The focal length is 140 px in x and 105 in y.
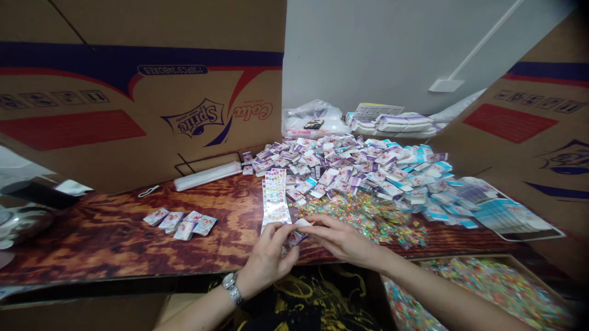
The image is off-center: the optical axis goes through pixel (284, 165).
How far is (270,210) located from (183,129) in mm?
422

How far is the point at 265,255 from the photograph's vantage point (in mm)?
229

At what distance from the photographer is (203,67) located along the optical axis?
0.355 m

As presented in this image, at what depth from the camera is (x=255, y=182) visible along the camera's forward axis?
1.935 ft

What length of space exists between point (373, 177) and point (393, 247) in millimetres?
276

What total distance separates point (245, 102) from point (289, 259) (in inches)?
21.84

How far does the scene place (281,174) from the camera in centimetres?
54.3

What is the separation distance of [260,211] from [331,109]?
0.869 metres

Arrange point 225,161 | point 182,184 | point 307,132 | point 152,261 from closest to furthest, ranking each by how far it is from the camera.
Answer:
1. point 152,261
2. point 182,184
3. point 225,161
4. point 307,132

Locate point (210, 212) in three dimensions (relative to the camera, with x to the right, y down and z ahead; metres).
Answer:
(-0.246, 0.206, 0.478)

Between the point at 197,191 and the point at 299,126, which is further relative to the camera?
the point at 299,126

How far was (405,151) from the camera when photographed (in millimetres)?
548

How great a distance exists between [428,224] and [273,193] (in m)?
0.528

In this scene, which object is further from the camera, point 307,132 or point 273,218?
point 307,132

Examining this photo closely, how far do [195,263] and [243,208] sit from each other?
0.206 metres

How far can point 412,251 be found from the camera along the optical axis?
0.404 m

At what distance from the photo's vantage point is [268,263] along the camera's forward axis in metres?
0.226

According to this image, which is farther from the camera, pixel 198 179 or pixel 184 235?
pixel 198 179

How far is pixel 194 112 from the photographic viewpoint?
42.2 cm

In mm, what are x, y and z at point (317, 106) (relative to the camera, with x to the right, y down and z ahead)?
(198, -471, 856)

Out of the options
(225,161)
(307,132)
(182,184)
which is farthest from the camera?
(307,132)

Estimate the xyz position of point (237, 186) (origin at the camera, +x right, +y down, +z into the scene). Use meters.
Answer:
(-0.187, 0.108, 0.571)

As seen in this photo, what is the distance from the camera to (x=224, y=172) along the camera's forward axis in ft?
1.923
